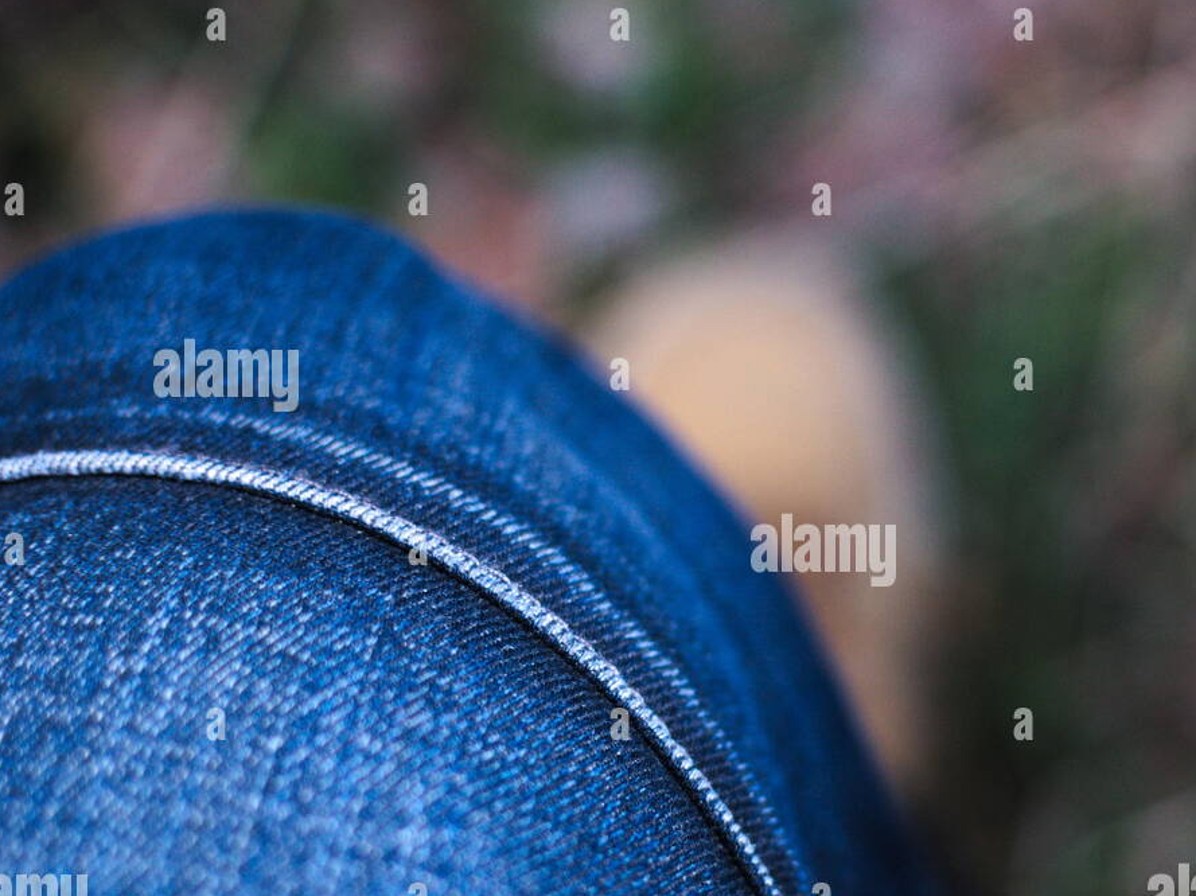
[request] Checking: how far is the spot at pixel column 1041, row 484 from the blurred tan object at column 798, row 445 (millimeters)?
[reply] 77
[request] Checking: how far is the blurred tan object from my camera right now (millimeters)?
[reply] 613
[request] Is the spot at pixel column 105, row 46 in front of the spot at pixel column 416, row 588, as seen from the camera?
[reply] No.
